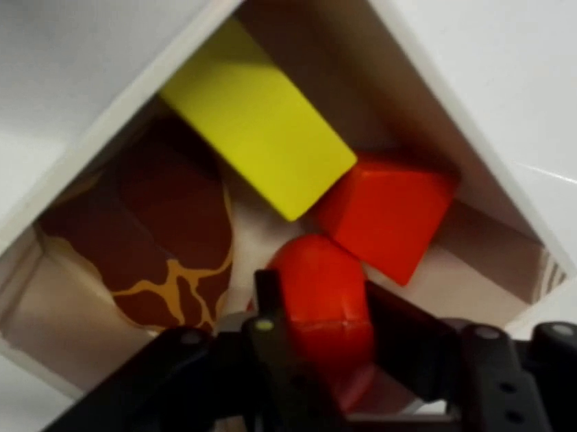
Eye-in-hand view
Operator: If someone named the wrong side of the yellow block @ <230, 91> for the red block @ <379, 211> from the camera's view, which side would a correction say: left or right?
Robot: right
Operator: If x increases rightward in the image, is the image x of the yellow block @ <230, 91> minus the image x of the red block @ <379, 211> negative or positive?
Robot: negative
